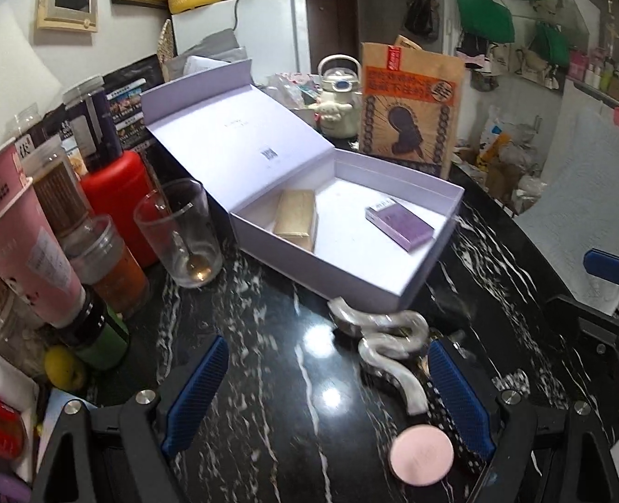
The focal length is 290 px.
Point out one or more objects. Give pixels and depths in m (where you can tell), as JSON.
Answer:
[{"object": "pink tube", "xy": [22, 243]}, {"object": "wavy pearly hair clip", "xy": [389, 354], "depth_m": 0.218}, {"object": "black marble-patterned table", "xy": [253, 410], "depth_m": 0.219}, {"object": "round pink compact", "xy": [422, 456], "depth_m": 0.157}, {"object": "red canister", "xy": [117, 206], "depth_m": 0.288}, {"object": "gold rectangular case", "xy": [296, 220], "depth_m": 0.338}]

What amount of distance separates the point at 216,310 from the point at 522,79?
256.5 cm

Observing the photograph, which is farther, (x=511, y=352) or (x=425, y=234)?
(x=425, y=234)

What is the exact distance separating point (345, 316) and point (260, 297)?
0.367 feet

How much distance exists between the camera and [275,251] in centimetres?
31.4

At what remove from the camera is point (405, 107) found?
36.8 cm

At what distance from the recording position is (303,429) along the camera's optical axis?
0.204 metres

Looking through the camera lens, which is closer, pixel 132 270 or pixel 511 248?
pixel 132 270

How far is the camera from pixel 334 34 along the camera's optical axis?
2985 mm

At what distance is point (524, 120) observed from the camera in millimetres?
1583

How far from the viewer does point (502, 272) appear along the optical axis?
0.302 metres

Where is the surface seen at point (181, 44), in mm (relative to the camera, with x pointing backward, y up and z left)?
(-784, 788, 499)

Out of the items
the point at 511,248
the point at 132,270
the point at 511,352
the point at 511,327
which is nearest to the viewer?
the point at 511,352

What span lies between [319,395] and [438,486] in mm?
135

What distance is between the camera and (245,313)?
0.298m

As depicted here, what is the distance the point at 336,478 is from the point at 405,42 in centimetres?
53.9

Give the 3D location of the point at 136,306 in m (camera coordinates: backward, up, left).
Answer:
(-0.303, -0.067, 0.218)

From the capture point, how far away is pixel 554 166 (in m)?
1.187
